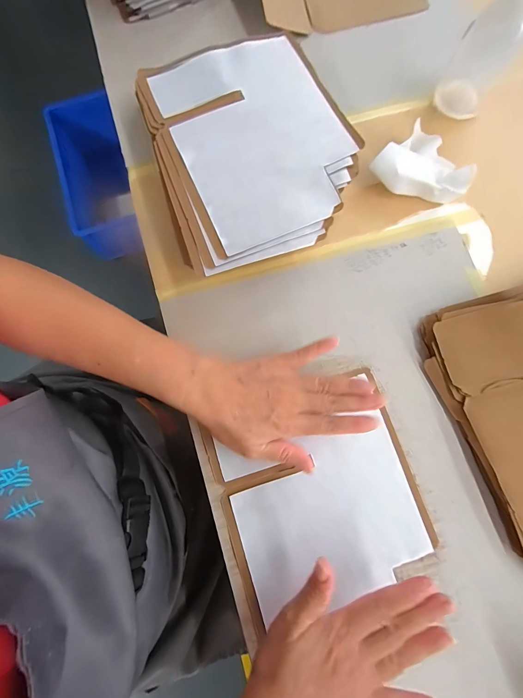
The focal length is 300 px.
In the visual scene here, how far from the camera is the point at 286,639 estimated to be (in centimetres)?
23.3

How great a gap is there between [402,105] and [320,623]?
1.885ft

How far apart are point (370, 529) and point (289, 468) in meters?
0.099

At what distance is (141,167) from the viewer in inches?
14.55

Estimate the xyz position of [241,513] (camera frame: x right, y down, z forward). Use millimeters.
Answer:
(-20, 164, 296)

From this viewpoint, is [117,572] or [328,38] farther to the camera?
[328,38]

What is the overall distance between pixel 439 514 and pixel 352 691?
163 millimetres

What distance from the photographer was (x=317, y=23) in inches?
16.35

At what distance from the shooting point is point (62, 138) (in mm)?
1019

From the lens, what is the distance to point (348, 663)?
9.02 inches

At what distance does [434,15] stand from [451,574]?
0.703 meters

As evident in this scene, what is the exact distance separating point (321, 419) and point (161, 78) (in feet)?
1.380

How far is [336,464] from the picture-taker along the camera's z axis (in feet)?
1.010

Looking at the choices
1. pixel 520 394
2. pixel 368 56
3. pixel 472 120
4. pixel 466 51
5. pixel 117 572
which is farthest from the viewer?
pixel 368 56

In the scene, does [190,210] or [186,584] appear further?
[186,584]

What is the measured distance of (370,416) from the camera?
0.279 meters

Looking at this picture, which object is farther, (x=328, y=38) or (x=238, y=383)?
(x=328, y=38)

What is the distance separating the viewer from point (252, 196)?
1.041 ft

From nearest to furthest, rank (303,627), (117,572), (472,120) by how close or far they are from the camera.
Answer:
1. (117,572)
2. (303,627)
3. (472,120)

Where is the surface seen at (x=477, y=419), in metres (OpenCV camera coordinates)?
(0.221, 0.072, 0.303)

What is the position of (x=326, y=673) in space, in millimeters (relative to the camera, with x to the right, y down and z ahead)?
(49, 243, 223)

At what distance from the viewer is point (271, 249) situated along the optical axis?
30.5 cm

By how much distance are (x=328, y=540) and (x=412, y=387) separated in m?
0.179
